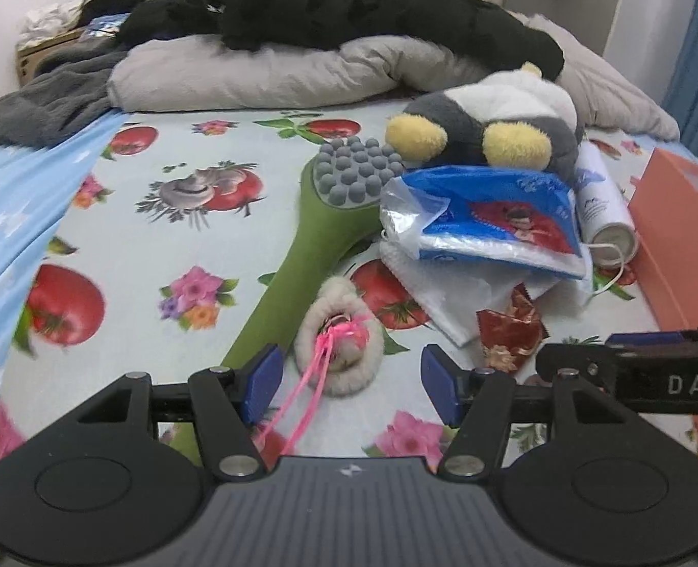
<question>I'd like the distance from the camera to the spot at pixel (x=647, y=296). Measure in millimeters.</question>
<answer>Approx. 299 mm</answer>
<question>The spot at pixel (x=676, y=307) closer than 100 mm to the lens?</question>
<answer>Nope</answer>
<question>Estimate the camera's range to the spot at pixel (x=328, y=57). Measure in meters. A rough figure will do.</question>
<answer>Approx. 0.49 m</answer>
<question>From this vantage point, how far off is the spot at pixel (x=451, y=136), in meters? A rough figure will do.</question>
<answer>Approx. 0.32 m</answer>
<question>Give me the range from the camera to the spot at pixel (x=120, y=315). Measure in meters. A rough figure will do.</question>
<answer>Approx. 0.24 m</answer>
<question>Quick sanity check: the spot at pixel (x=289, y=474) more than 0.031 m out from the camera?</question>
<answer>Yep</answer>
